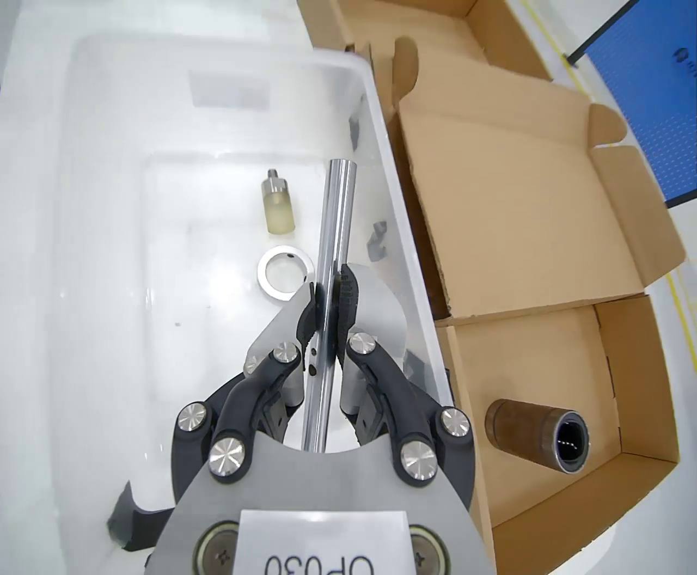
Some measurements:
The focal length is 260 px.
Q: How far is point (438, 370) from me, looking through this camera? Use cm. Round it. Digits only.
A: 16
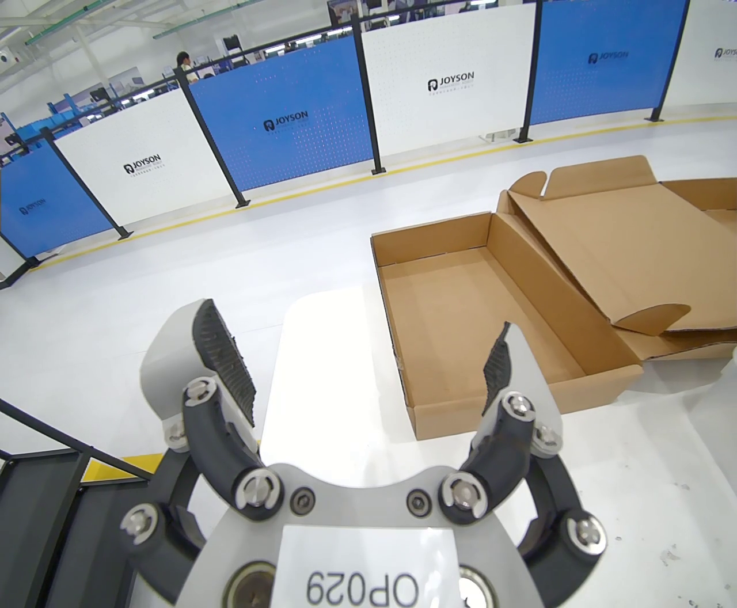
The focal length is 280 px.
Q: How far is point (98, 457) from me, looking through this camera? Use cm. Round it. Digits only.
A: 78
